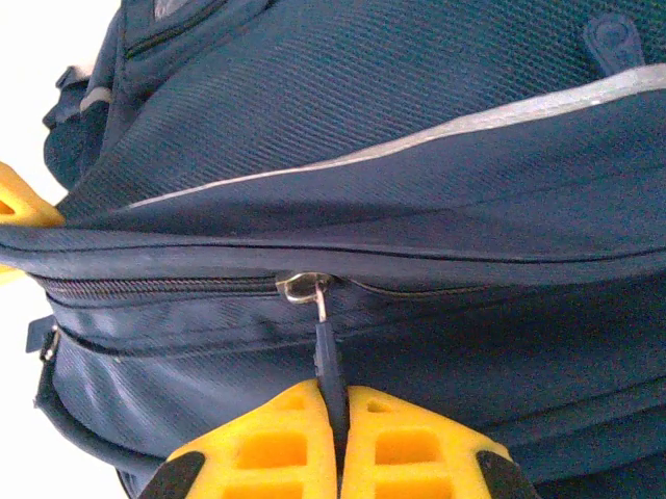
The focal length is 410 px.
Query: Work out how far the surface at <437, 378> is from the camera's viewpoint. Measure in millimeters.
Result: 101 mm
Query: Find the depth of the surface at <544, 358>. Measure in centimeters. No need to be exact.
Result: 10 cm
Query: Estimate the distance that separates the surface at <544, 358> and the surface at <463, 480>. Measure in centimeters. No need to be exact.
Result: 5 cm
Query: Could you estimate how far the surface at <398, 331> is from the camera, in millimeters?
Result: 102 mm
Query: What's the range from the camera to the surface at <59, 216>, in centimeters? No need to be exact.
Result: 15 cm
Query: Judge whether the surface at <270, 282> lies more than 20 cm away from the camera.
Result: nope
